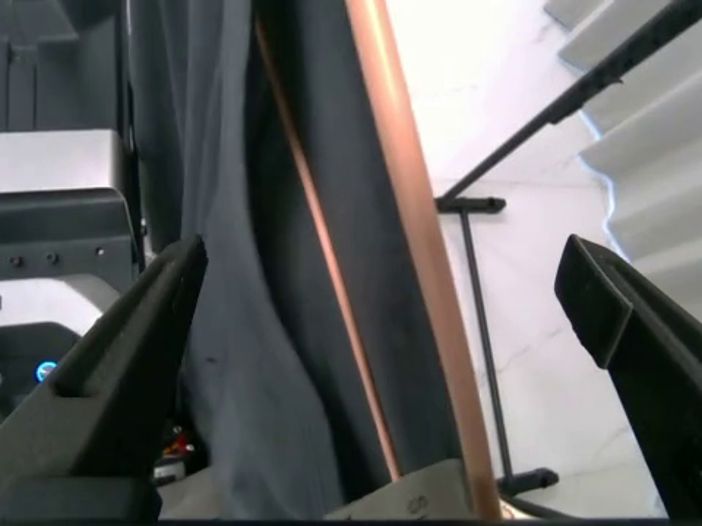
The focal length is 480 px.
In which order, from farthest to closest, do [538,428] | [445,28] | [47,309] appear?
[445,28]
[538,428]
[47,309]

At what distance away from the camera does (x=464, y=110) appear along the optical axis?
1410 mm

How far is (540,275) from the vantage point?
133.8cm

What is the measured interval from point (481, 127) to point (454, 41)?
29.9 centimetres

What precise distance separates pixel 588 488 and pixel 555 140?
1001 mm

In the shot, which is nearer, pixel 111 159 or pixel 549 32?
pixel 111 159

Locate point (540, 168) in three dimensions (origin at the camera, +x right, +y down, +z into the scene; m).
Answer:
(0.576, -0.287, 1.439)

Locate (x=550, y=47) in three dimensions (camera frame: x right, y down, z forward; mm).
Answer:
(665, -718, 1570)

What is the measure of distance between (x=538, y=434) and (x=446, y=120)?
897 mm

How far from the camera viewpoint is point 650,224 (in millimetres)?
1339

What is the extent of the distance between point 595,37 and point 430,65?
0.536 m

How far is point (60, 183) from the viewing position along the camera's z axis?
0.358 meters

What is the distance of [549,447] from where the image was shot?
120.7 centimetres

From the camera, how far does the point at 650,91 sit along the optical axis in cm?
133.8

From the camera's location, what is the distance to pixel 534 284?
1.326m

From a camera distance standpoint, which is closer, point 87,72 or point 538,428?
point 87,72

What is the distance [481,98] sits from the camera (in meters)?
1.439

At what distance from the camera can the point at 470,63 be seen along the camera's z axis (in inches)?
57.53

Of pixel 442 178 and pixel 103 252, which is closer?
pixel 103 252

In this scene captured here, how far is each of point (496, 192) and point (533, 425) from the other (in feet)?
2.117

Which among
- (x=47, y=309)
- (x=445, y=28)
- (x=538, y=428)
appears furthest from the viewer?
(x=445, y=28)

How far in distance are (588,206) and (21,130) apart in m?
1.471

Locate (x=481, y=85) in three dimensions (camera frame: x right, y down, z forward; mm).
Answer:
(402, -545, 1452)
